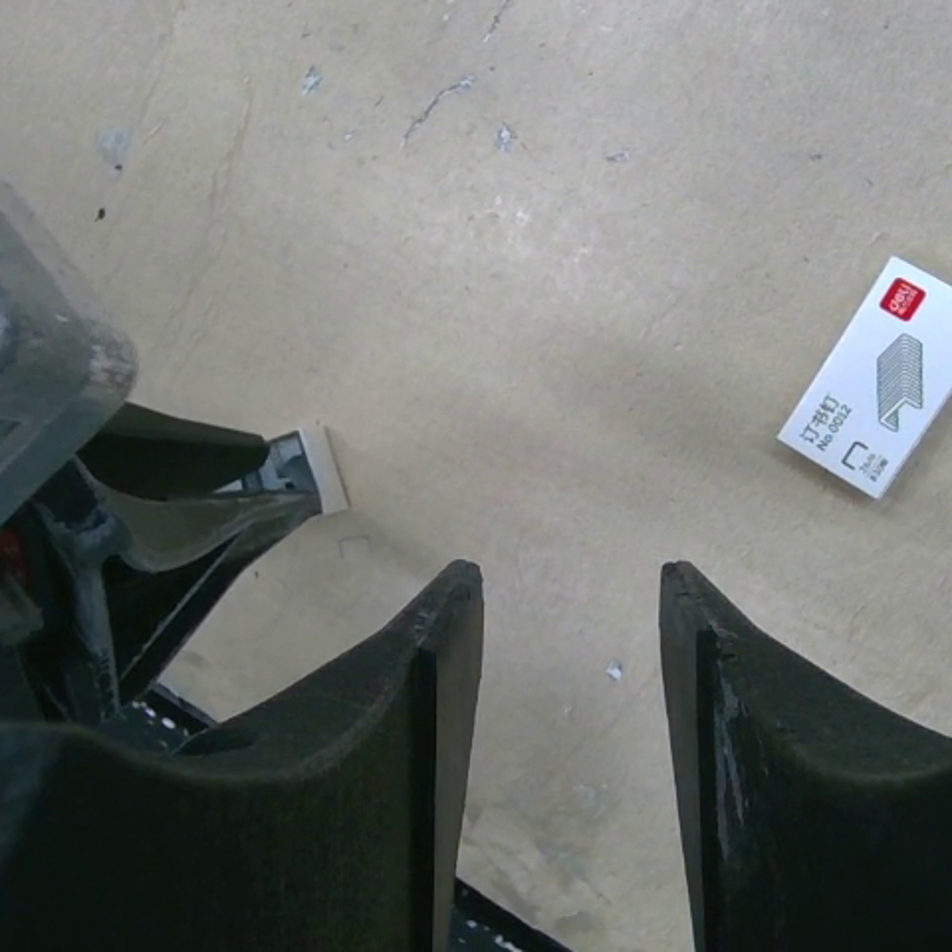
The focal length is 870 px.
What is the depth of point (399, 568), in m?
0.288
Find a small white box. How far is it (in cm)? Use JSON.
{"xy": [917, 336], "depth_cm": 21.3}
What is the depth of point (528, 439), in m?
0.267
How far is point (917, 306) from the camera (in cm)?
21.2
